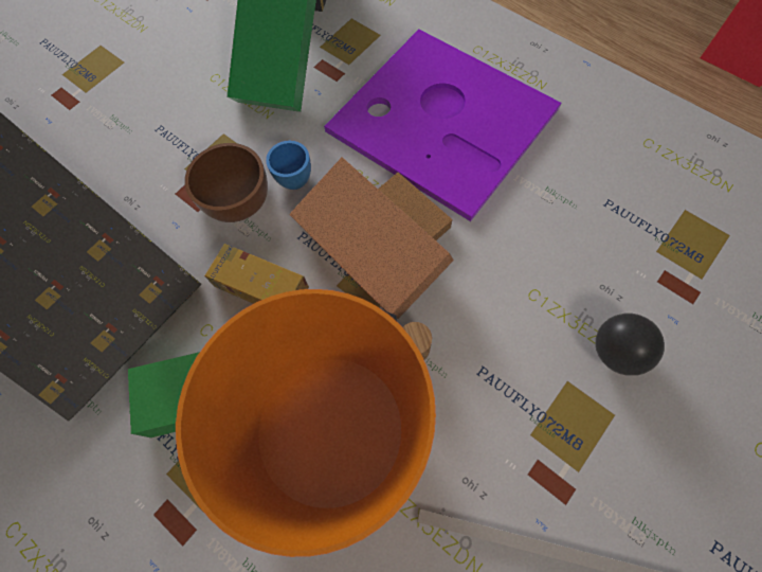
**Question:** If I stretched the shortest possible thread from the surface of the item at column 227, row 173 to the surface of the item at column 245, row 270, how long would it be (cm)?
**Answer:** 3.7

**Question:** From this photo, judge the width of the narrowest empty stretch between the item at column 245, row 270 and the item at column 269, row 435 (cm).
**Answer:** 4.3

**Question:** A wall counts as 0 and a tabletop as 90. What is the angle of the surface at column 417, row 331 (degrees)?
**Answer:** 90

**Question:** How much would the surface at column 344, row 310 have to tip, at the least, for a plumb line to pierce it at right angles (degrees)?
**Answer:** 82

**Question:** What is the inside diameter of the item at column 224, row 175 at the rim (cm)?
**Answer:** 7.7

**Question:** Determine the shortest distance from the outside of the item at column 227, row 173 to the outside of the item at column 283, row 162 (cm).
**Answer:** 0.4

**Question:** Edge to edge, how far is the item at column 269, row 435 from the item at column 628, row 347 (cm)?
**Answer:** 17.9

